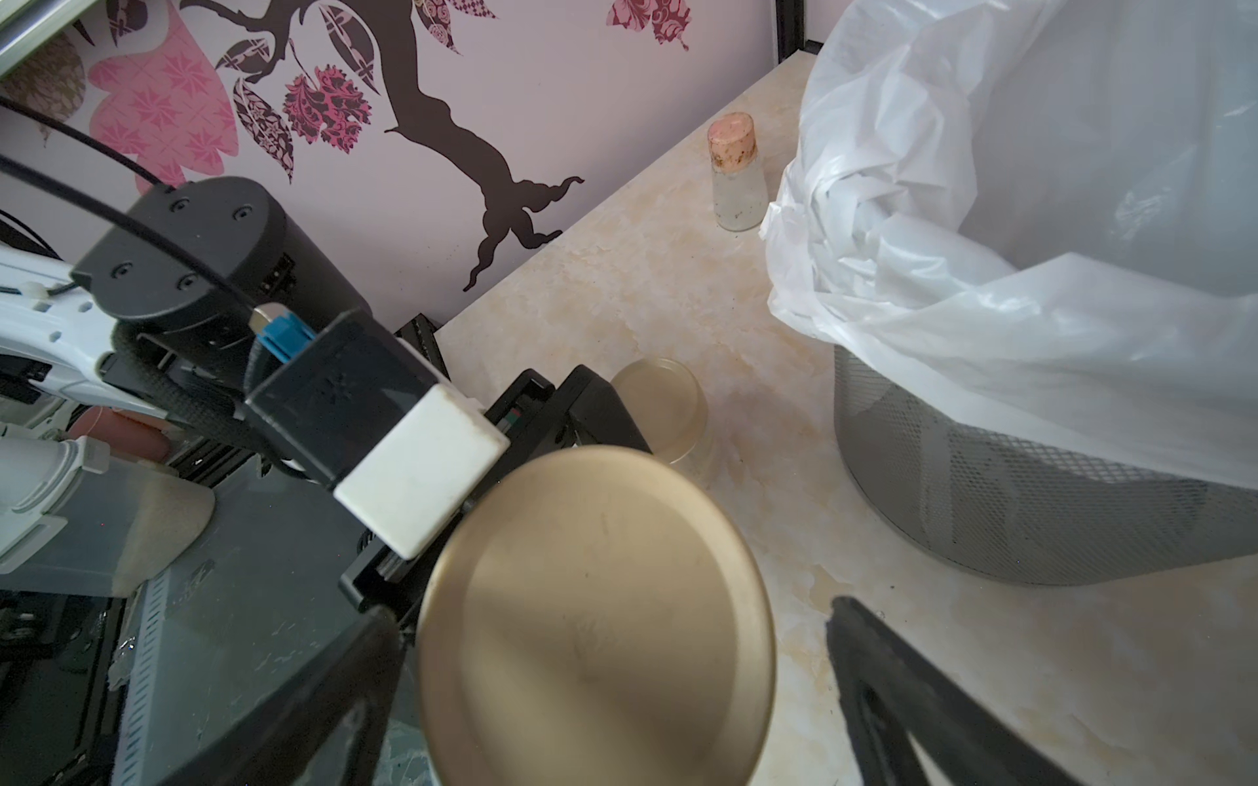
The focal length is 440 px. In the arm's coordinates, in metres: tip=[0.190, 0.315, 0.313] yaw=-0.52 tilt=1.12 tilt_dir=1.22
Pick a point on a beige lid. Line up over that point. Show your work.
Beige lid: at (596, 634)
Where the gripper would land: (621, 631)
Error right in the image ≈ -0.007 m
Error up in the image ≈ 0.000 m
Image right, in the arm's axes = (cos(yaw), sin(yaw)) = (cos(-0.52), sin(-0.52)) = (0.868, -0.497)
Image up, in the arm's axes = (-sin(yaw), cos(yaw)) = (0.497, 0.868)
Move = error right × image right + error up × image up = -0.007 × (0.868, -0.497) + 0.000 × (0.497, 0.868) = (-0.006, 0.003) m
Target = tip + move = (0.190, 0.315) + (-0.006, 0.003) = (0.184, 0.318) m
Length of the move = √((-0.006)² + 0.003²) = 0.007 m
Already lined up (within 0.02 m)? 0.007 < 0.02, so yes
